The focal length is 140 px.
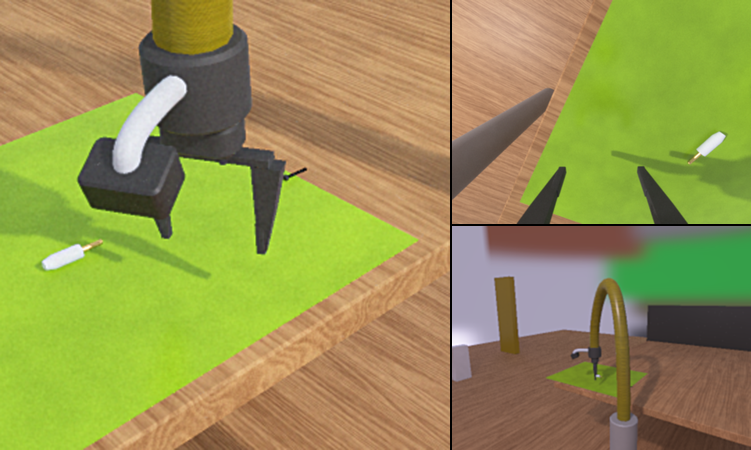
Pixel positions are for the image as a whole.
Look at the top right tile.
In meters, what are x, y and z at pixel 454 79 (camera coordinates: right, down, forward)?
(-0.789, -0.172, 0.752)

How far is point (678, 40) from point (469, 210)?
1.81m

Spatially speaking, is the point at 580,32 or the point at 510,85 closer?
the point at 580,32

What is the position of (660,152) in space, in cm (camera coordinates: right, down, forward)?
(6.7, 4.7, 16.0)

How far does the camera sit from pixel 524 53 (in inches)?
27.30

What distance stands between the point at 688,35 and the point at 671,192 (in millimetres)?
185

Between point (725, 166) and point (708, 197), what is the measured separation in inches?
2.07

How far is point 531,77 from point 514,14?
0.28 m

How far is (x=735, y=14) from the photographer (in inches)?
4.29

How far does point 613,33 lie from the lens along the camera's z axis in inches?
4.55

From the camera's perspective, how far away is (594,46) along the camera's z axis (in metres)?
0.12

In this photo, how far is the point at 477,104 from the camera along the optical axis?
2.636ft

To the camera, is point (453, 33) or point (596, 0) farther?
point (453, 33)

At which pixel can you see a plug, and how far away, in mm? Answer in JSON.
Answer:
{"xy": [708, 146], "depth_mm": 145}

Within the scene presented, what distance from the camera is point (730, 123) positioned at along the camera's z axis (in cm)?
14.4

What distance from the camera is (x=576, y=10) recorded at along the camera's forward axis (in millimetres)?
620

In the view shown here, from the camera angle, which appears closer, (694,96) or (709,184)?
(694,96)

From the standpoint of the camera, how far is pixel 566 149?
161 mm
